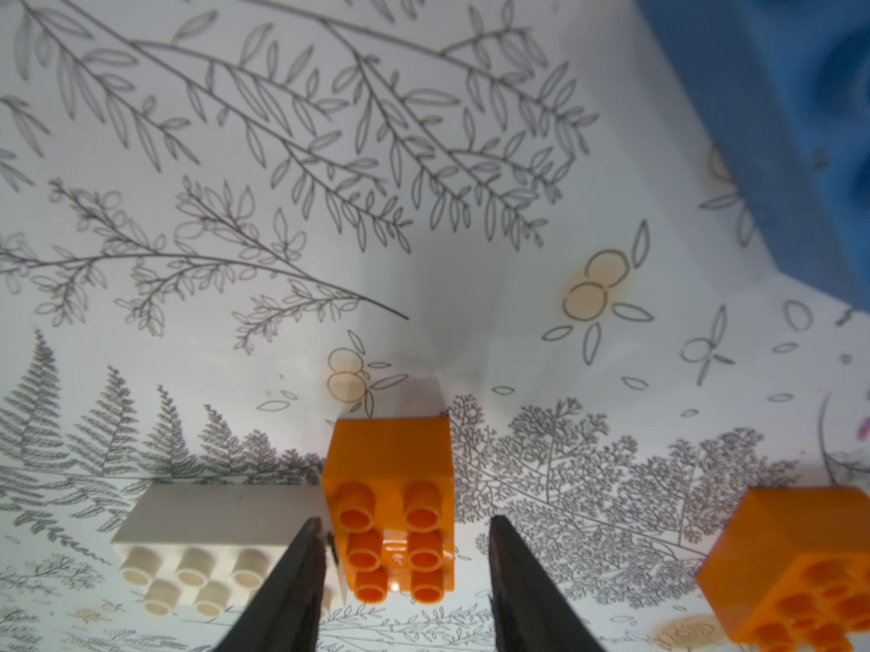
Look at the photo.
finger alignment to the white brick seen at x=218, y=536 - 5.2 cm left / 0.7 cm down
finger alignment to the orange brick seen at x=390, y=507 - 0.3 cm left / 1.2 cm up
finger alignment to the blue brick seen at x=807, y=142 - 5.6 cm right / 8.7 cm up
